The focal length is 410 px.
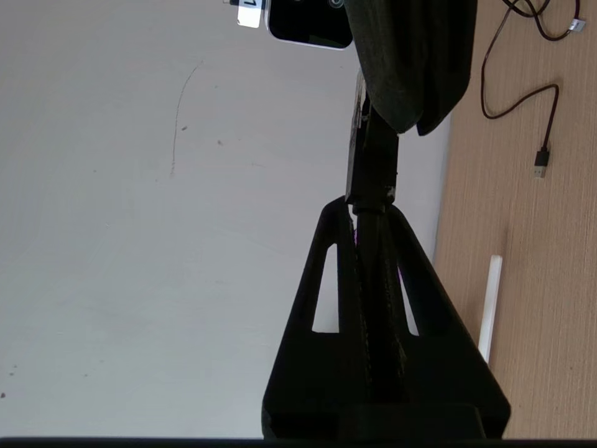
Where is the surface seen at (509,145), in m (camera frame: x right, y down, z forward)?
(0.244, -0.092, 0.452)

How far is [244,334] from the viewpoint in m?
0.511

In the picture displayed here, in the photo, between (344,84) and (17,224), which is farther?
(344,84)

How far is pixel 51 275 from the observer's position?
0.482m

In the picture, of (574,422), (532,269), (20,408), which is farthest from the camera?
(20,408)

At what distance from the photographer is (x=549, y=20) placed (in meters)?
0.426

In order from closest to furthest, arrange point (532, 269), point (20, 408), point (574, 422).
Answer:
point (574, 422) < point (532, 269) < point (20, 408)

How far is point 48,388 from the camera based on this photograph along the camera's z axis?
1.557 ft

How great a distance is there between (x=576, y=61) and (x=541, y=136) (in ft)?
0.250

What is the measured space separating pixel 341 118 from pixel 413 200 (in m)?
0.153

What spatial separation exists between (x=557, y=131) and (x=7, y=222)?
1.982 ft

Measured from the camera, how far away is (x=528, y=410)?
360 millimetres

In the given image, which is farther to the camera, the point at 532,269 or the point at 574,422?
the point at 532,269

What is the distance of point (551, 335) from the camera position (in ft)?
1.150

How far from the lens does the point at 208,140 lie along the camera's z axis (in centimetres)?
51.9

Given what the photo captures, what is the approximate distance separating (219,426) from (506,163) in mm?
468

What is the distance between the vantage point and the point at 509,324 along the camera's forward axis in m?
0.401

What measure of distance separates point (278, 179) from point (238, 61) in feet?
0.535

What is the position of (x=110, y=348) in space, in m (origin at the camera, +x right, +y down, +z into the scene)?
(-0.221, 0.147, 0.487)

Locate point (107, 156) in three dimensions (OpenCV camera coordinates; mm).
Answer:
(-228, -81, 499)

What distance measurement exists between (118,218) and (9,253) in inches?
4.80

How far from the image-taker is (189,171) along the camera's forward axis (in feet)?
1.683

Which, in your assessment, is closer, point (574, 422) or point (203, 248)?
point (574, 422)
